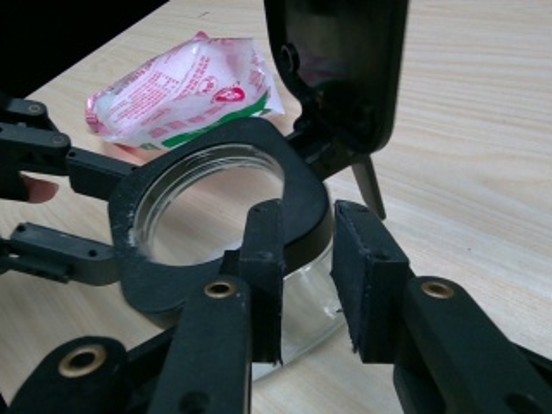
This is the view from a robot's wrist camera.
[INFO] 3D distance between the bag at pixel (178, 87) and point (9, 288): 7.4 in
[INFO] 3D distance between point (294, 107) and the lid at pixel (338, 61): 7.9 in
[INFO] 3D distance between point (537, 190) and point (359, 45): 6.3 in
[INFO] 3D distance between point (188, 116) and point (30, 242): 5.2 in
[INFO] closest between the bag at pixel (178, 87) and point (73, 87): the bag at pixel (178, 87)
